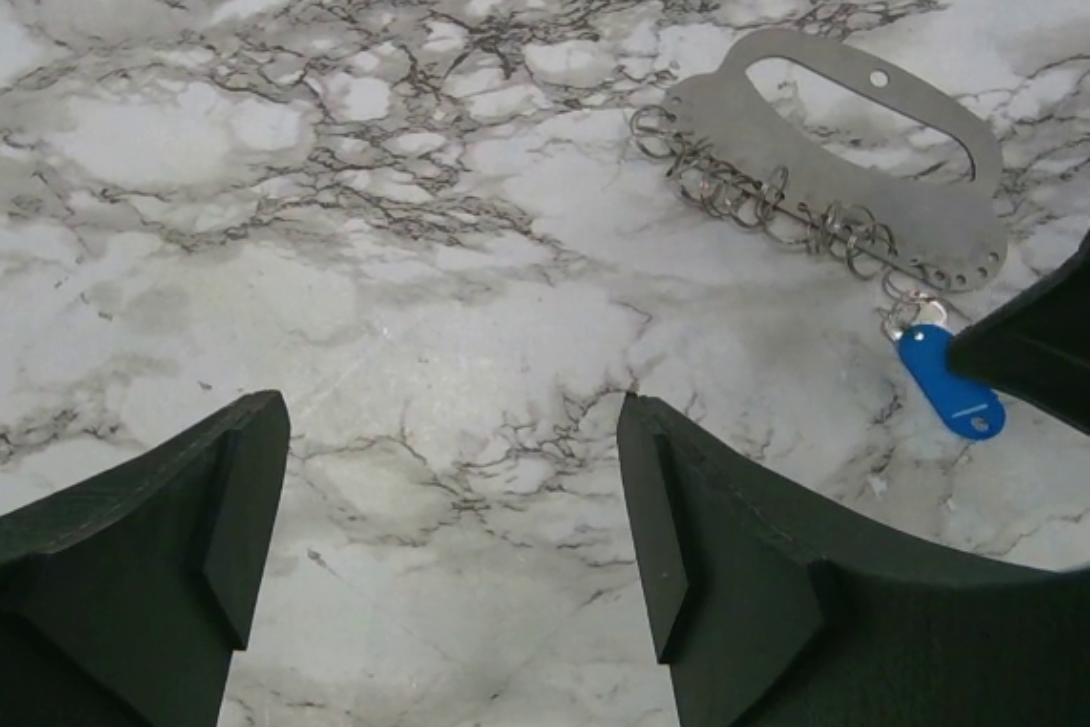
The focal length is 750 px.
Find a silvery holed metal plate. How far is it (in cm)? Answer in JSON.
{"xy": [951, 241], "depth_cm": 30.4}
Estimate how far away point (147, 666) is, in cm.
8.8
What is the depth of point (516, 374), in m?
0.302
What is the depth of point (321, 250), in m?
0.315
